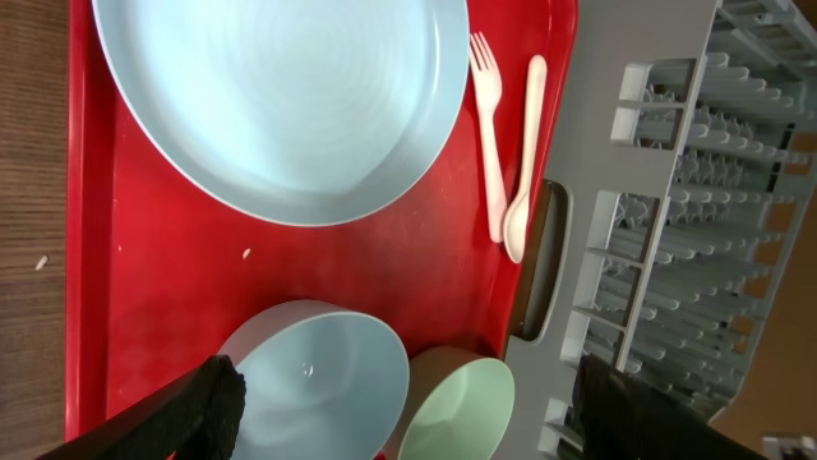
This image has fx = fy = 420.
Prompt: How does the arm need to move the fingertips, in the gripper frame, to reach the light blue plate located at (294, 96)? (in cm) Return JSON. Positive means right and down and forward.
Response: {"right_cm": -5.9, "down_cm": -4.1, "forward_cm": 15.3}

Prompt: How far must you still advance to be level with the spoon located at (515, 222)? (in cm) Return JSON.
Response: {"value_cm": 22.8}

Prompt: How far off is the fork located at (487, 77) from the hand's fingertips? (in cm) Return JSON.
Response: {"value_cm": 23.7}

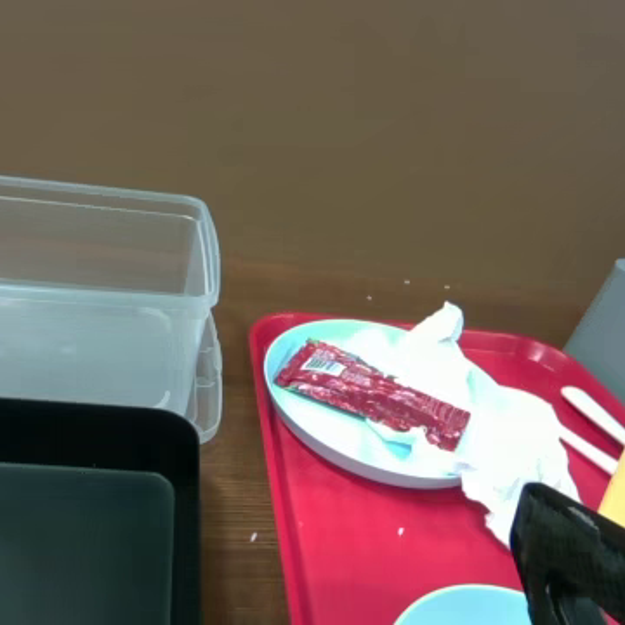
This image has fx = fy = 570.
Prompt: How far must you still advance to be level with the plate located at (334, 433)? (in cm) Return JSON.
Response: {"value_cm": 23.9}

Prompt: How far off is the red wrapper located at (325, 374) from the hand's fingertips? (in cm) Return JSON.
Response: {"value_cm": 32.3}

